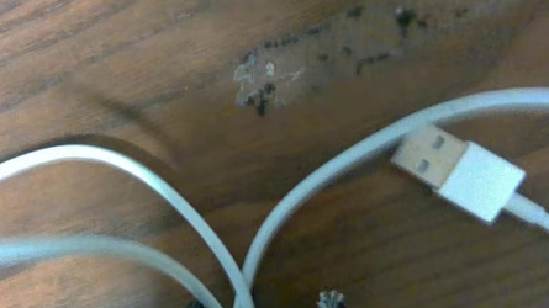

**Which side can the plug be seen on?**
Right

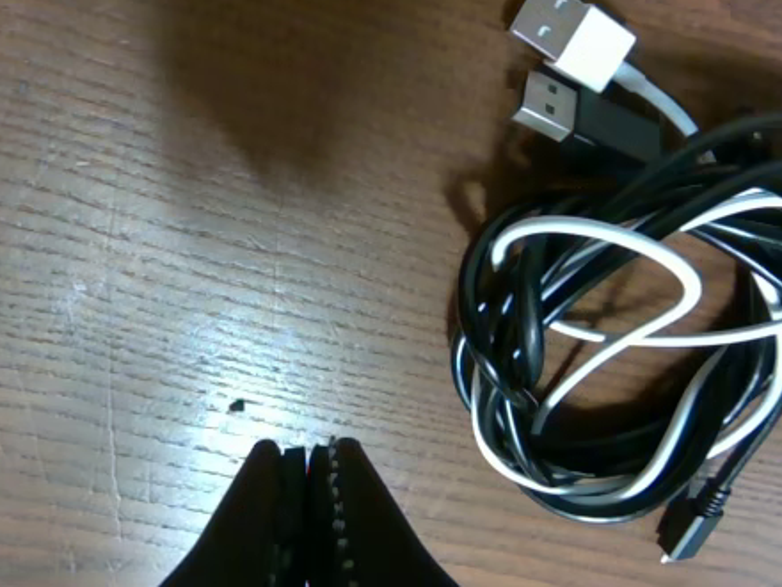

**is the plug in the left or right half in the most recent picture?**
Right

